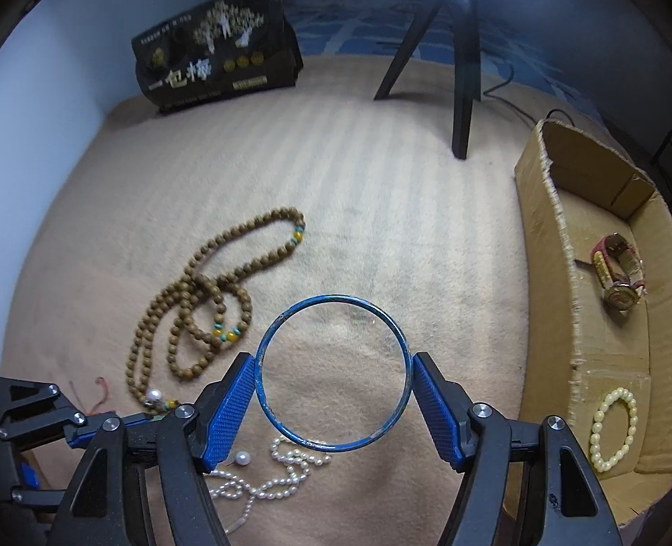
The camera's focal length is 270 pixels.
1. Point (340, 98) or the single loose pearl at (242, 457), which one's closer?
The single loose pearl at (242, 457), it seems.
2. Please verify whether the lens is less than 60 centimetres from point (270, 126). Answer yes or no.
Yes
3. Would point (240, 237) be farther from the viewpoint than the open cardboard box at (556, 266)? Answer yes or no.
Yes
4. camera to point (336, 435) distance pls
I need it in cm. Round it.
Roughly 13 centimetres.
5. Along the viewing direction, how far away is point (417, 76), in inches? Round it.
The depth is 11 inches.
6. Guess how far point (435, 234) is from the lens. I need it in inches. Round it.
I'd estimate 7 inches.
